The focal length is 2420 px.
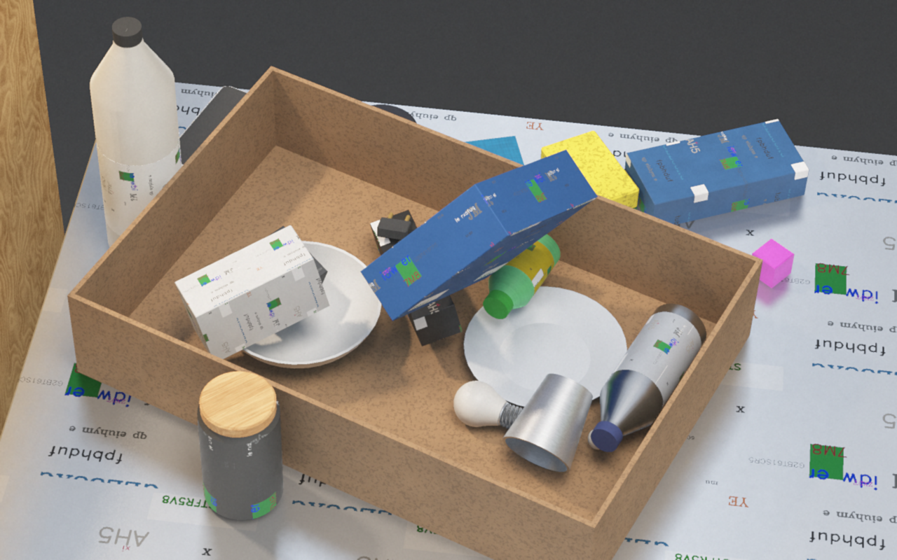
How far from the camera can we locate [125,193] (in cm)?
258.7

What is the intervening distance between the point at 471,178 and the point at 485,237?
0.331 metres

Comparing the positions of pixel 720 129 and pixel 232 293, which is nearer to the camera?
pixel 232 293

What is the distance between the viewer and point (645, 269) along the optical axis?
262.3cm

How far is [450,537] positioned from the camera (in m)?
2.421

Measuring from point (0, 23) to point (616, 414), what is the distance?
0.822m

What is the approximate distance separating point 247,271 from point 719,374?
0.506 meters

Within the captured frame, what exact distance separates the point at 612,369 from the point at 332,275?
325 mm

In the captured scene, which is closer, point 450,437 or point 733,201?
point 450,437

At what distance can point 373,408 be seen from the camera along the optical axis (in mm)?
2534

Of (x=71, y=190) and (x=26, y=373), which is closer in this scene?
(x=26, y=373)

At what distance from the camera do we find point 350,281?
262.3cm

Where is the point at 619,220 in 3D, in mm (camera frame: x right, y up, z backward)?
(183, 64, -2591)

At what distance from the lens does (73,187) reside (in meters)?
3.905

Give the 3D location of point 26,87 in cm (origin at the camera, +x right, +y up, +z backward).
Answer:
(-49.3, 22.6, -283.3)

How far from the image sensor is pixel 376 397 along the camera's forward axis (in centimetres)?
254.3

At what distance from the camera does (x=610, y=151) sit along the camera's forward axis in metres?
2.807
